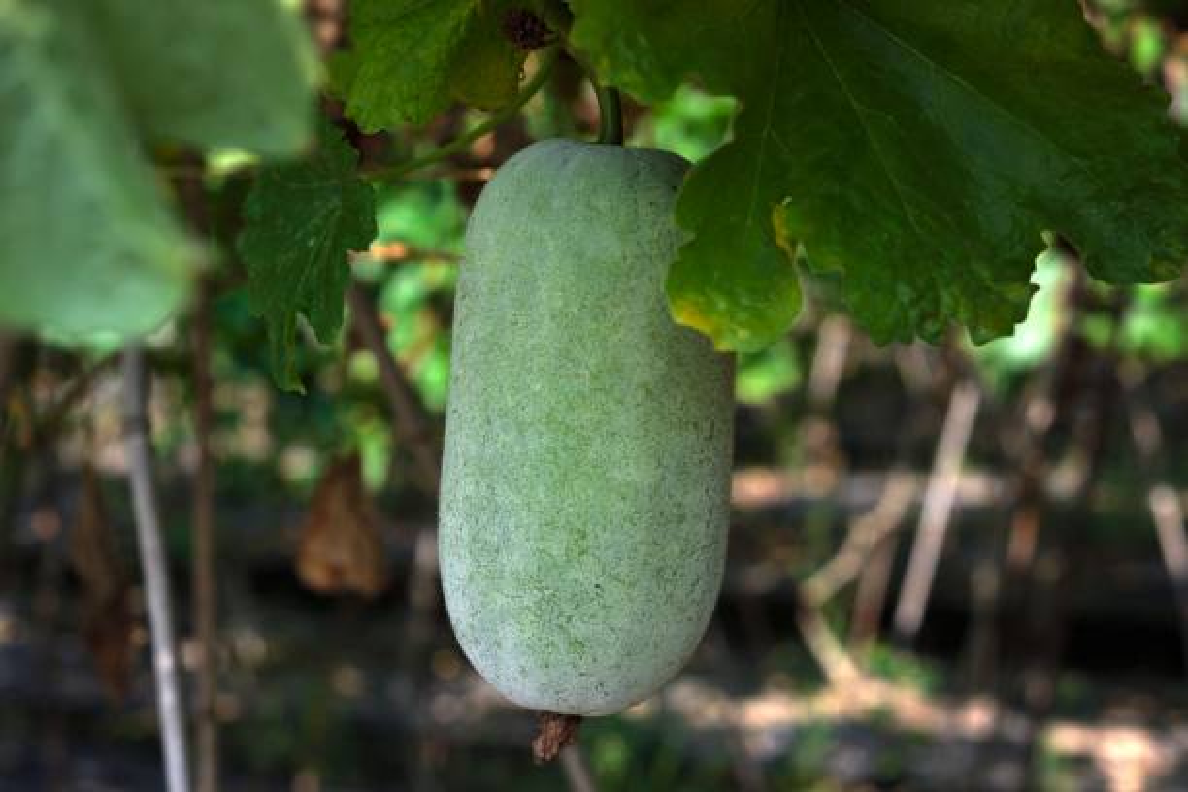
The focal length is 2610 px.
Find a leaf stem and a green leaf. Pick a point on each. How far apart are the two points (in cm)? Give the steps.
Leaf stem: pixel (474, 131), depth ~ 150.2 cm
Green leaf: pixel (303, 245), depth ~ 147.4 cm
Difference in the image plane ~ 11.7 cm
Depth difference = 150.2 - 147.4 = 2.8 cm
Distance = sqrt(difference in the image plane**2 + depth difference**2) = sqrt(11.7**2 + 2.8**2) = 12.0 cm
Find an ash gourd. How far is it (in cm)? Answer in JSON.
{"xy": [581, 435], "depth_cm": 138.9}
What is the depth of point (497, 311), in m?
1.414
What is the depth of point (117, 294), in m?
0.933
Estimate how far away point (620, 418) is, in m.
1.392
